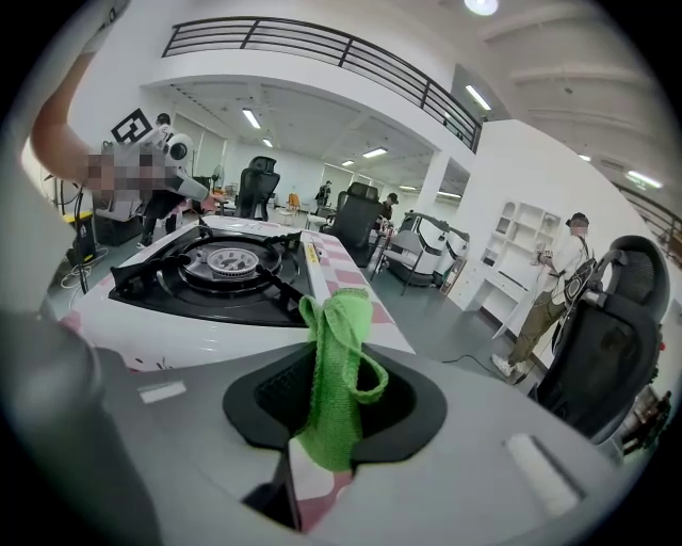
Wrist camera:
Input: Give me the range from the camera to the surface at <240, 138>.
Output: About 436.5 cm.
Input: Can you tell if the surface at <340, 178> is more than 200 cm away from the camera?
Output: yep
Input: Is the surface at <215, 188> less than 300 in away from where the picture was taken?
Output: yep
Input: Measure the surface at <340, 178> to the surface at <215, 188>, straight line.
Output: Just about 421.6 cm.
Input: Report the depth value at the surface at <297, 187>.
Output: Maybe 554.0 cm.
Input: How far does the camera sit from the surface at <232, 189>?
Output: The surface at <232, 189> sits about 522.9 cm away.
